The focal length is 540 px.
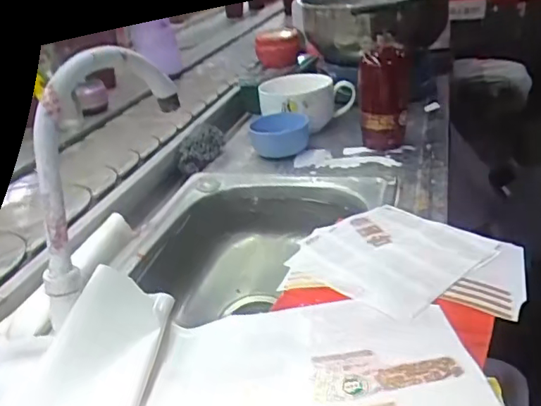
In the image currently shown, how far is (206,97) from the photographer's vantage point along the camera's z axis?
4.113ft

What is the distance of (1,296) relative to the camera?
579 millimetres

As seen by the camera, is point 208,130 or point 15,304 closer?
point 15,304

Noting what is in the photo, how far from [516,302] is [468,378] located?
5.14 inches

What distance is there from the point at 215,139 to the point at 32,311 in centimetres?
50.9

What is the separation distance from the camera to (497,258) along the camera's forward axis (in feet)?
2.00

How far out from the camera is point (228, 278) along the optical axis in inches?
29.47

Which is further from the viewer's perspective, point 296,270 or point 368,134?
point 368,134

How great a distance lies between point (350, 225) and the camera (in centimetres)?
70.2

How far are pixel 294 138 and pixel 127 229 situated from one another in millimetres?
357

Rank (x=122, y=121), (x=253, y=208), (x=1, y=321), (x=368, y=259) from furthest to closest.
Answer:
(x=122, y=121)
(x=253, y=208)
(x=368, y=259)
(x=1, y=321)

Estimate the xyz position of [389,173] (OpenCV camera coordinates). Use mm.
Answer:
(190, -48, 854)

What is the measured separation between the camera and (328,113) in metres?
1.05

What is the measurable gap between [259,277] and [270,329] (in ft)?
0.69

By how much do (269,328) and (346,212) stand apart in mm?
326

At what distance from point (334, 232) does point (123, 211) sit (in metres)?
0.31

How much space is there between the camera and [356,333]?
526 millimetres

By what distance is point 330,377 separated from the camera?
1.538 feet

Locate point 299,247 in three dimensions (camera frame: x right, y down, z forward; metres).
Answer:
(0.036, 0.055, 0.668)

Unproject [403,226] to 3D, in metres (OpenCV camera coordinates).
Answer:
(0.170, 0.030, 0.686)

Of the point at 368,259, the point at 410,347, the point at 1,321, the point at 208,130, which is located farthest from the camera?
the point at 208,130

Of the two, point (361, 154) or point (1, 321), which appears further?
point (361, 154)

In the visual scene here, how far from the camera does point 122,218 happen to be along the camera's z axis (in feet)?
2.45
